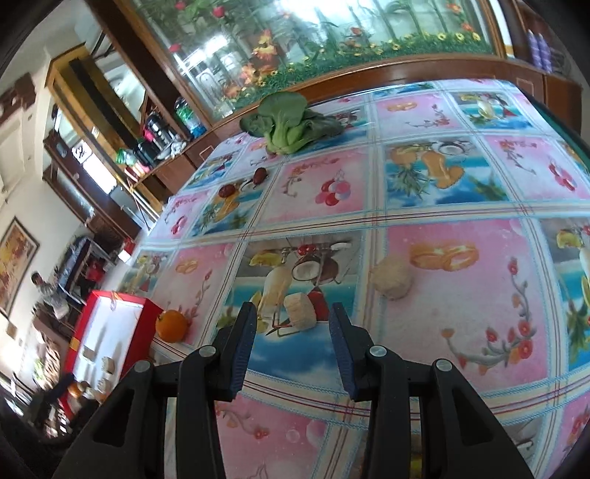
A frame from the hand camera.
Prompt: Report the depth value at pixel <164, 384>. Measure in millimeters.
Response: Approximately 60 mm

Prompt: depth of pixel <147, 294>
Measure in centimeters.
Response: Approximately 28.8 cm

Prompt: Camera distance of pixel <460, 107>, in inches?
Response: Approximately 9.0 in

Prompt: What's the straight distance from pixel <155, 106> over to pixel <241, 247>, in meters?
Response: Approximately 1.966 m

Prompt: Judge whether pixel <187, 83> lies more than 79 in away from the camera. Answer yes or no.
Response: No

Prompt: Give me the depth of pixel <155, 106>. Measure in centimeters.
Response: Approximately 136.5 cm

